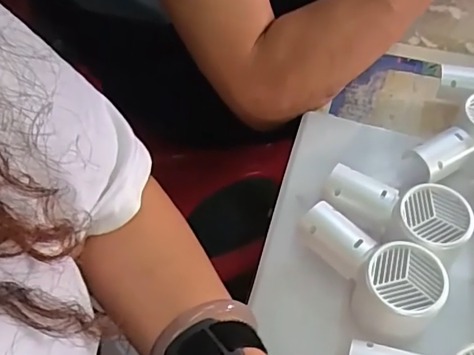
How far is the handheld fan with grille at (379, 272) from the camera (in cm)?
36.5
